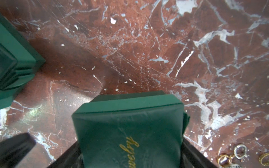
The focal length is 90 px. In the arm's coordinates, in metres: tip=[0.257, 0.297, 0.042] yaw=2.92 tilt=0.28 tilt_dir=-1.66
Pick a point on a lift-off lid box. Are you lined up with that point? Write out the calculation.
Lift-off lid box: pixel (127, 125)
Going straight down, the gripper lands at: (132, 138)
Error right in the picture ≈ -0.003 m
Error up in the picture ≈ 0.027 m
Picture right, in the arm's axes = (cos(yaw), sin(yaw)) = (cos(2.92), sin(2.92)) = (-0.976, 0.220)
Picture up, in the arm's axes = (-sin(yaw), cos(yaw)) = (-0.220, -0.976)
Move = error right * picture right + error up * picture up = -0.003 * (-0.976, 0.220) + 0.027 * (-0.220, -0.976) = (-0.003, -0.027) m
Target = tip + move = (0.257, 0.297) + (-0.003, -0.027) = (0.254, 0.270) m
Distance to move = sqrt((-0.003)^2 + (-0.027)^2) = 0.027 m
Lined up (within 0.02 m)? 0.027 >= 0.02, so no
